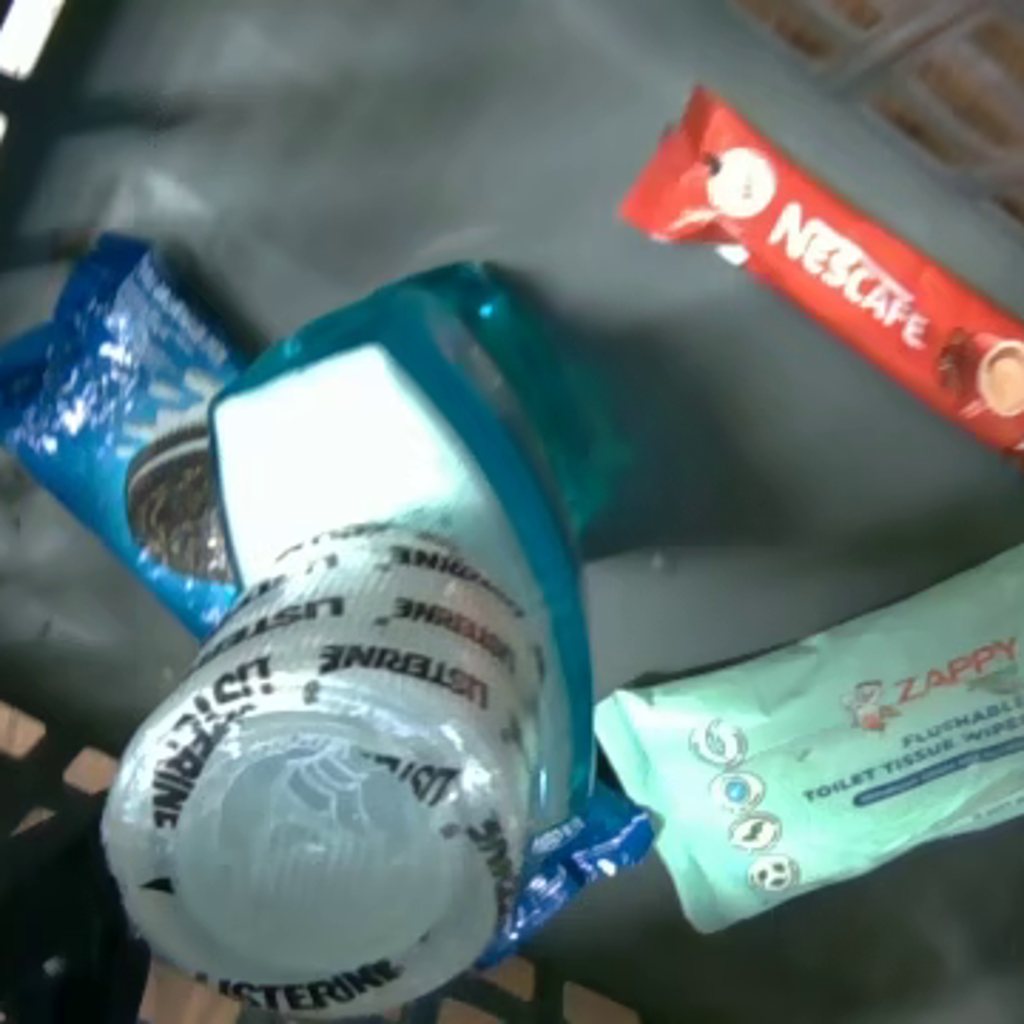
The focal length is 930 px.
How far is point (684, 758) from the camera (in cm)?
24.3
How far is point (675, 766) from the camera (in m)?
0.24
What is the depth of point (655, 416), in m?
0.23
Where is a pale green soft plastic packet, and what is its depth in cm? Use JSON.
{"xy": [914, 726], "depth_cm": 23.6}
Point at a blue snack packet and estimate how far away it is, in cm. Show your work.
Location: (92, 393)
Edge pixels: (69, 511), (226, 343)
Apparent span = sqrt((226 - 69)^2 + (511 - 343)^2) = 230 px
Physical span: about 5.6 cm
Depth = focal length * physical span / apparent span = 930 * 5.6 / 230 = 22.6 cm
